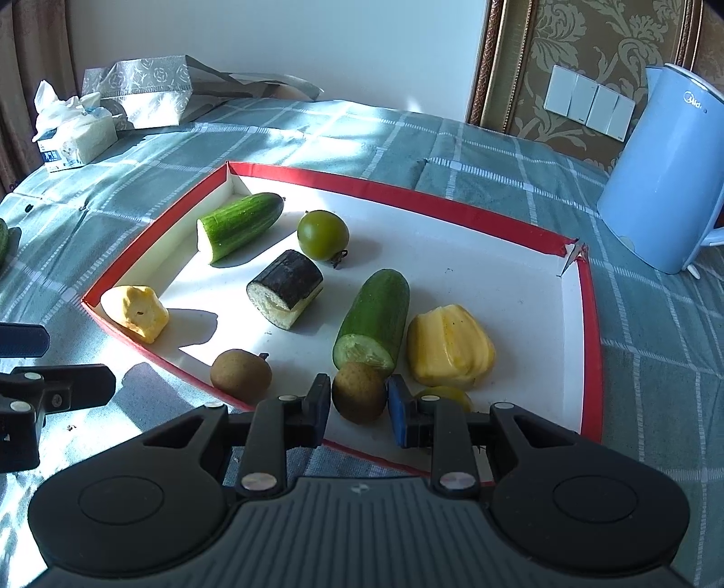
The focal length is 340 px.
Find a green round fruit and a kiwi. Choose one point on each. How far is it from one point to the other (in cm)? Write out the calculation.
Green round fruit: at (322, 233), depth ≈ 22.0 cm
Kiwi: at (358, 386), depth ≈ 13.3 cm
Offset in the image plane ≈ 8.3 cm
Depth offset = 22.0 - 13.3 = 8.7 cm
Total distance = √(offset in the image plane² + depth offset²) = √(8.3² + 8.7²) = 12.0 cm
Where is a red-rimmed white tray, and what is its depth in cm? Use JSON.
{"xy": [481, 260], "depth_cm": 24.8}
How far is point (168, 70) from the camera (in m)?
0.363
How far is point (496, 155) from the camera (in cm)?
40.2
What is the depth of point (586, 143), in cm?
47.1
